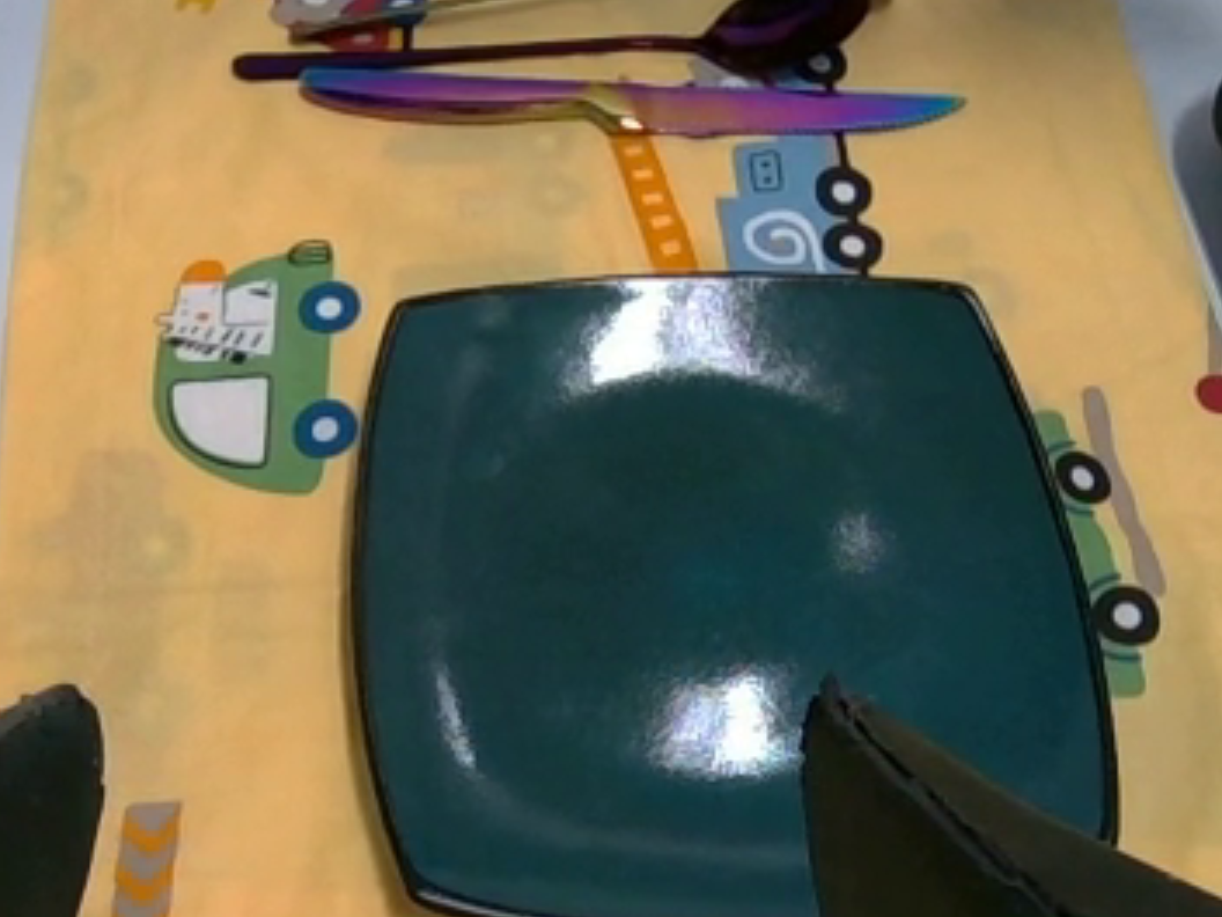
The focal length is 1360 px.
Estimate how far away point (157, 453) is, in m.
0.384
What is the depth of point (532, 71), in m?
0.450
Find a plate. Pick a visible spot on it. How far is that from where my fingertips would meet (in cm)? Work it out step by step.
Where the fingertips would meet: at (450, 724), depth: about 14.9 cm
Plate: at (657, 501), depth: about 36.0 cm
Ahead = object depth - fingertip depth = 36.0 - 14.9 = 21.1 cm
Right of the fingertips: about 4.6 cm
Down from the fingertips: about -3.5 cm
Total distance = sqrt(ahead^2 + right^2 + down^2) = sqrt(21.1^2 + 4.6^2 + (-3.5)^2) = 21.9 cm
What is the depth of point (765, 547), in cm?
35.5
